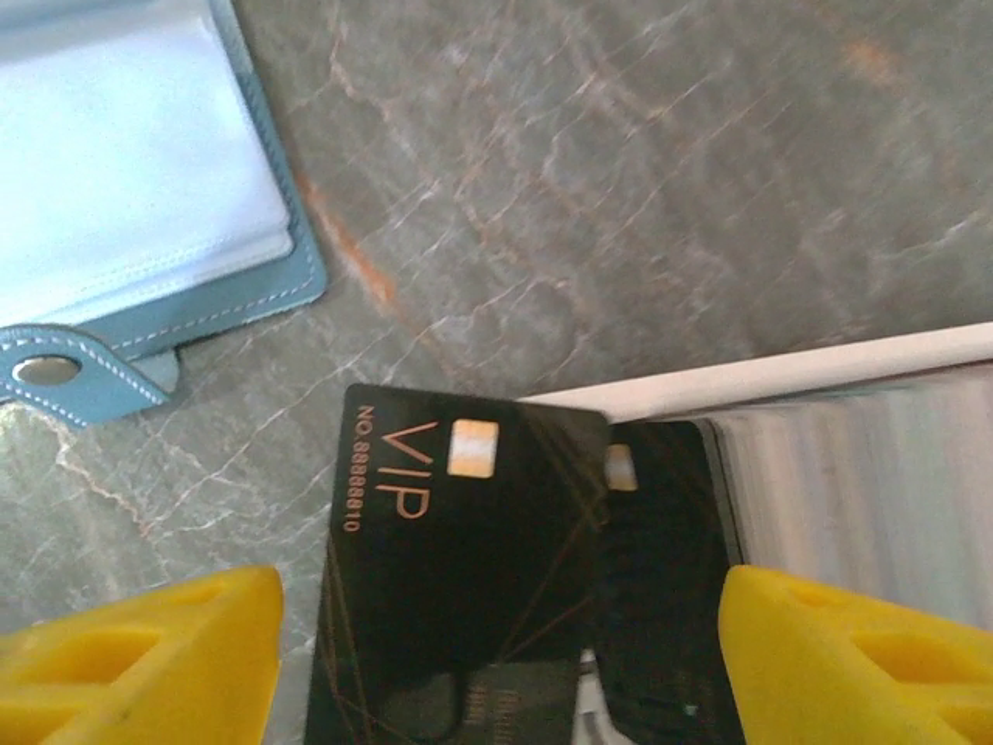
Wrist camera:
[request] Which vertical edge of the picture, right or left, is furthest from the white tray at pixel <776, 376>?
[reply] left
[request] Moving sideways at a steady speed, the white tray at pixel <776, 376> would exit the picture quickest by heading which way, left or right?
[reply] right
